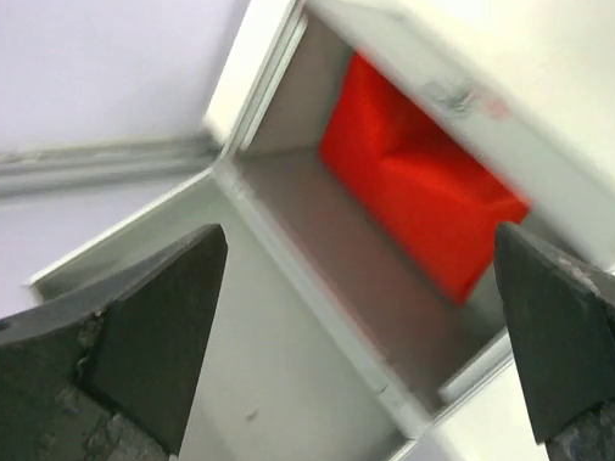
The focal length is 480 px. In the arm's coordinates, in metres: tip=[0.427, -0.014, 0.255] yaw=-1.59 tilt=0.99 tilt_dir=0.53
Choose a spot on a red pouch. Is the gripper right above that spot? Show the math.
Red pouch: at (442, 206)
Going straight down, the gripper lands at: (568, 176)
Gap right in the picture: about -0.067 m
Gap up in the picture: about -0.019 m
Picture right, in the arm's axes = (cos(yaw), sin(yaw)) = (cos(-1.59), sin(-1.59)) = (-0.019, -1.000)
Picture up, in the arm's axes = (-sin(yaw), cos(yaw)) = (1.000, -0.019)
Move = gap right * picture right + gap up * picture up = -0.067 * (-0.019, -1.000) + (-0.019) * (1.000, -0.019) = (-0.018, 0.067) m
New position = tip + move = (0.427, -0.014) + (-0.018, 0.067) = (0.409, 0.053) m
Length of the move = sqrt((-0.018)^2 + 0.067^2) = 0.069 m
Lined up (within 0.02 m)? 0.069 >= 0.02, so no
